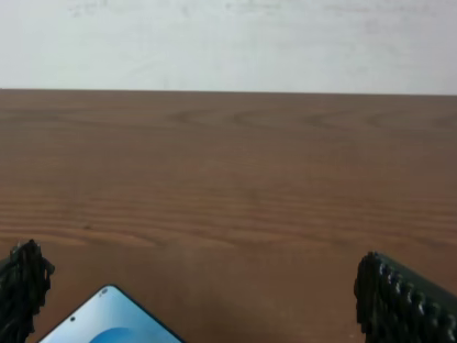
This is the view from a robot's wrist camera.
Which way should I jog the tool to line it up with the phone, left or right? left
how far ahead of the gripper tips is the phone along its axis 0.099 meters
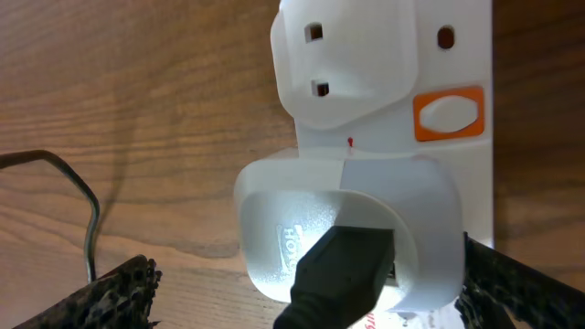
Which way should I jog the tool to line it up with the thin black charger plug, left or right? right
how far ahead of the gripper tips is the white adapter along its axis 0.025 meters
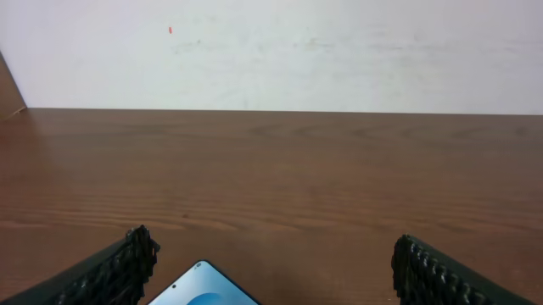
Which way should I jog the tool to line it up with the phone, left or right? left
how far ahead of the gripper tips is the phone along its axis 0.099 meters
